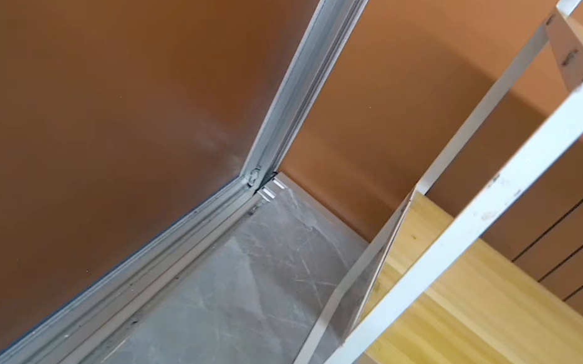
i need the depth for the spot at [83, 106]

About 23.2 centimetres.

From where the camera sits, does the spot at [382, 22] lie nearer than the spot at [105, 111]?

nope

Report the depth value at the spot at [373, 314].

About 22.5 centimetres.

